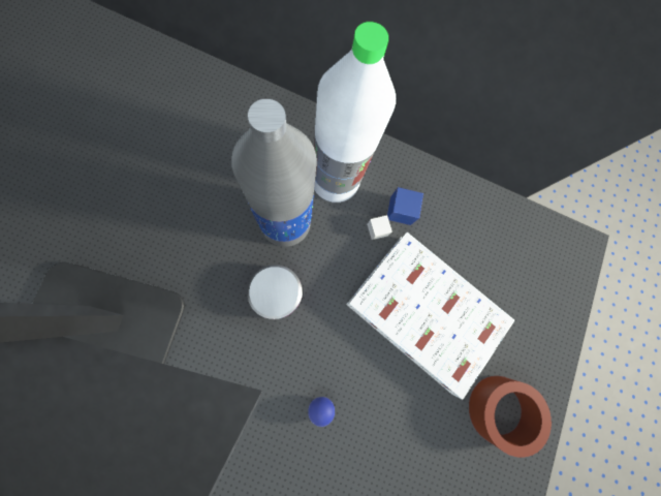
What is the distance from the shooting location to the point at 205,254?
1.776 feet

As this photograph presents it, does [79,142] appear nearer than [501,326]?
No

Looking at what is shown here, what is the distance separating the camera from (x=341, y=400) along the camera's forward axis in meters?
0.515

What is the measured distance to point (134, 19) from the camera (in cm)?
98.8

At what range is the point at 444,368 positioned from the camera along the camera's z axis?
0.505 meters

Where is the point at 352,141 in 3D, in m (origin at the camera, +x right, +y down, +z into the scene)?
(0.026, -0.124, 0.374)

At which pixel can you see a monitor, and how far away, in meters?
[107, 396], 0.255 meters

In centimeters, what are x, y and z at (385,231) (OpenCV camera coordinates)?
(9.4, -2.7, 54.6)

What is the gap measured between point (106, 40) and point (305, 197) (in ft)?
1.852

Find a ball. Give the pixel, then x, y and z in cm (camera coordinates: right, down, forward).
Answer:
(321, 411), at (-1.3, 23.9, 47.2)

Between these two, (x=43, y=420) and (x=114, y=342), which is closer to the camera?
(x=43, y=420)

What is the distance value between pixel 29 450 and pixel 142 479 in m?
0.059

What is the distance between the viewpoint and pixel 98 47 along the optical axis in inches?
23.60

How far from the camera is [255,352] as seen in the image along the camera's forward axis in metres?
0.518

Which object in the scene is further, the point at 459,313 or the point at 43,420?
the point at 459,313

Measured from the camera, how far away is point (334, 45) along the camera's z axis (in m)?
0.766

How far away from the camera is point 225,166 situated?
0.575m

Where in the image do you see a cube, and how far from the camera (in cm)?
[379,227], 54.7 cm

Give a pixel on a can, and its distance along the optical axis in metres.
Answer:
[274,291], 0.505 metres

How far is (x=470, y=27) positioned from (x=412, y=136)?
366 millimetres

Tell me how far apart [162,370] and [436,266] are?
0.419 metres
